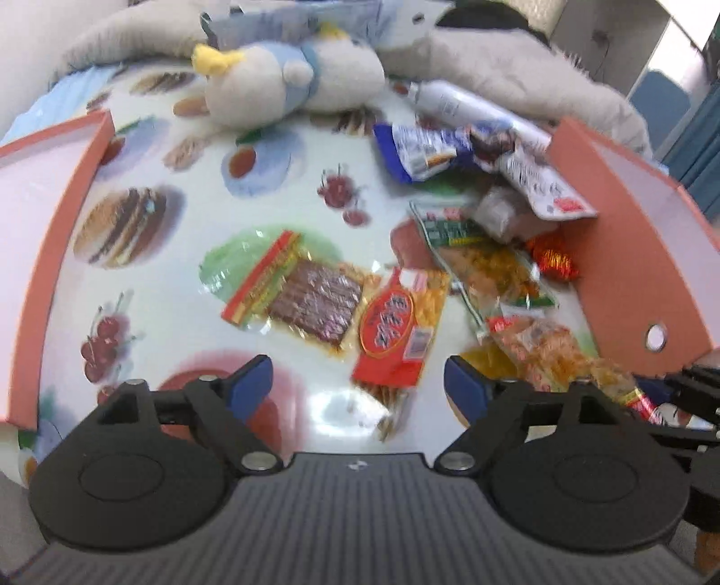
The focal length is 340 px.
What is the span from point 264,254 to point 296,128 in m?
0.193

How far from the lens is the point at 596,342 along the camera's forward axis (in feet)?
0.878

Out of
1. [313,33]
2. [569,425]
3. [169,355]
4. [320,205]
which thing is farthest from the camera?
[313,33]

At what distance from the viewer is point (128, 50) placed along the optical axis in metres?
0.394

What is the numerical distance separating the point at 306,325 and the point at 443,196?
208 millimetres

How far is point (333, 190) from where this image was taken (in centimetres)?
31.0

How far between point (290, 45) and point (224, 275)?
27.4cm

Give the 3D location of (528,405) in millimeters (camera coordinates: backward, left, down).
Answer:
(-83, -49, 35)

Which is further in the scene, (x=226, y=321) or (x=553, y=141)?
(x=553, y=141)

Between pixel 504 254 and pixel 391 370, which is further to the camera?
pixel 504 254

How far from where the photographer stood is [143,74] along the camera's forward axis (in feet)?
1.305

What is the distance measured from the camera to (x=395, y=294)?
0.248 m

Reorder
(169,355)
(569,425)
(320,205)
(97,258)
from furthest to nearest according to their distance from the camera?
1. (320,205)
2. (97,258)
3. (169,355)
4. (569,425)

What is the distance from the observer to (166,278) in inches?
8.60

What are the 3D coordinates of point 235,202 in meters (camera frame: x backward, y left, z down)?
(-0.275, 0.108, -0.070)

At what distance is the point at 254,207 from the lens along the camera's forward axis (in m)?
0.276

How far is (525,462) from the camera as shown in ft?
0.178

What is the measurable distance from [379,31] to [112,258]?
416 millimetres

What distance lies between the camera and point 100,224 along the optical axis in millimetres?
229

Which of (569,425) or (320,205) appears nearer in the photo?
(569,425)

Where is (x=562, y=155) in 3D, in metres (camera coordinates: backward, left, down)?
(-0.323, -0.239, -0.149)

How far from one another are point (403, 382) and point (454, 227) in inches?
6.73

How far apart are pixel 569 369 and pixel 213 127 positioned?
0.409 metres
